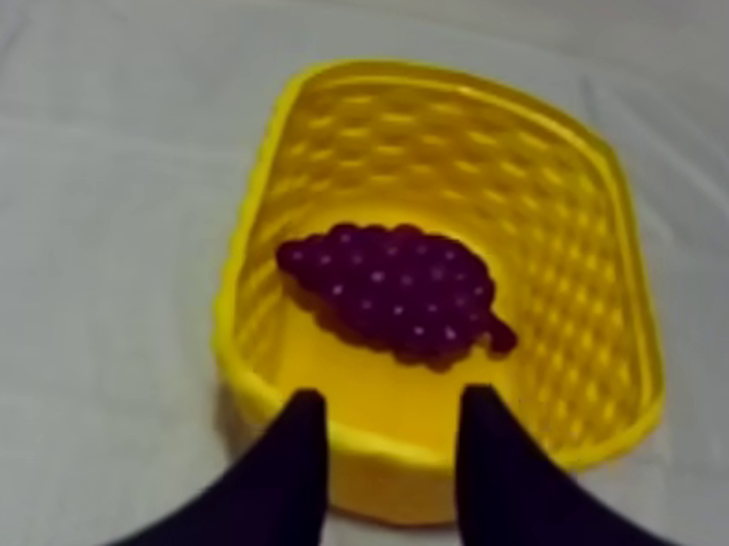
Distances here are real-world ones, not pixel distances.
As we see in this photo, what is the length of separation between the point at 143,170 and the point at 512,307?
0.237 metres

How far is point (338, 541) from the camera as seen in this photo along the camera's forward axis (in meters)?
0.311

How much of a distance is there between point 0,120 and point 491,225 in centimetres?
33.1

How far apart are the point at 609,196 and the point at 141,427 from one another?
0.261 metres

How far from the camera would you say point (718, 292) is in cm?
44.7

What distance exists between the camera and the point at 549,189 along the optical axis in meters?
0.394

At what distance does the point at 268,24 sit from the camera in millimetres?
538

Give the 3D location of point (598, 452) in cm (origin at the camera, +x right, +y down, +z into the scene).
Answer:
(8.2, 6.5, 24.0)

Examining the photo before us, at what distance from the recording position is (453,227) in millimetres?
432

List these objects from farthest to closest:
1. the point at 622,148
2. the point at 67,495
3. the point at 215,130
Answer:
1. the point at 622,148
2. the point at 215,130
3. the point at 67,495

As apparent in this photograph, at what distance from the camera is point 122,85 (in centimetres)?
47.1

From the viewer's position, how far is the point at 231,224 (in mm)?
413

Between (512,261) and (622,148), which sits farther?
(622,148)

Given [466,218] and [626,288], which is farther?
[466,218]

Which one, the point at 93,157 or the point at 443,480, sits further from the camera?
the point at 93,157

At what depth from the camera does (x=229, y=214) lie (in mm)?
417

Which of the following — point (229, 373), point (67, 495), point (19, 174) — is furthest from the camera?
point (19, 174)

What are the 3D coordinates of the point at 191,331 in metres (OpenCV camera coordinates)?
(-0.090, 0.030, 0.366)

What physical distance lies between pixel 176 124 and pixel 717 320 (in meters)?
0.379

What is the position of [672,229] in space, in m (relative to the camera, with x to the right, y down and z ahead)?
(0.218, -0.030, 0.476)

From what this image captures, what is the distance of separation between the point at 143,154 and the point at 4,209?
0.096 metres

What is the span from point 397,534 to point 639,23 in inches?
18.44

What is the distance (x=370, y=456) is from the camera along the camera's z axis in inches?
8.97
